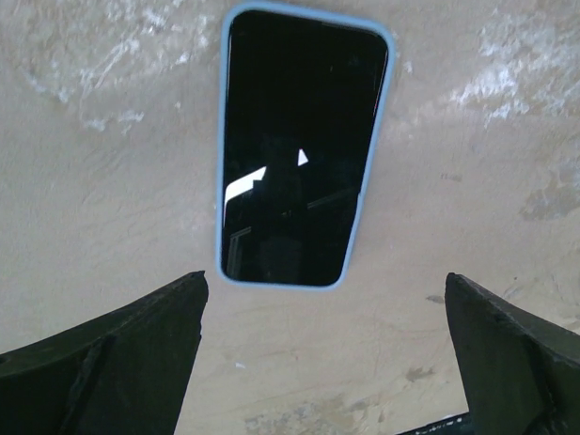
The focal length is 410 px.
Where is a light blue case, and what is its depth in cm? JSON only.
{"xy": [262, 5], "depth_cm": 16.2}
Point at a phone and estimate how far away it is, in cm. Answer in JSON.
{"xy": [306, 69], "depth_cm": 17.7}
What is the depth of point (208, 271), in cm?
24.3
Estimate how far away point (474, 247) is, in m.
0.251
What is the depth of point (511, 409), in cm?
8.9
